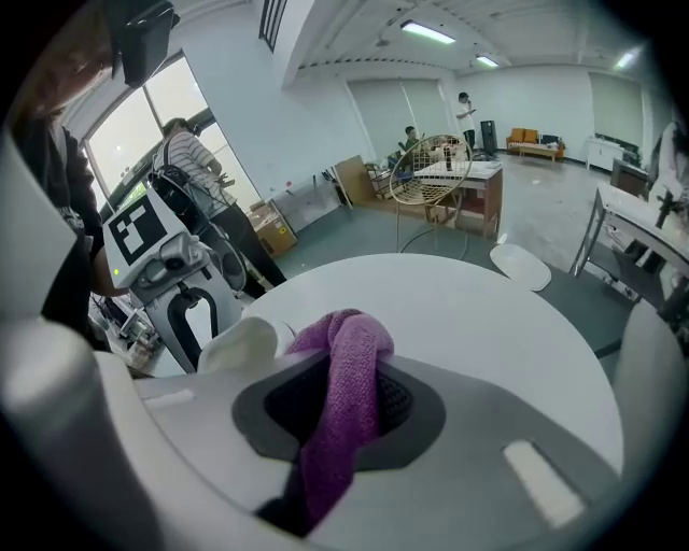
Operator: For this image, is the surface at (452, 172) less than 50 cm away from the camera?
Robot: no
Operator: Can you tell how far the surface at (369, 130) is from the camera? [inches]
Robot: 105.7
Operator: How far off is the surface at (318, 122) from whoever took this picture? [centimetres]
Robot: 224.3
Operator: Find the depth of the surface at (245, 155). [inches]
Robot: 79.8
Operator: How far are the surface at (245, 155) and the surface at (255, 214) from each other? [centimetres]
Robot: 103.2
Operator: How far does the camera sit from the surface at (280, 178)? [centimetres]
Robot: 239.2
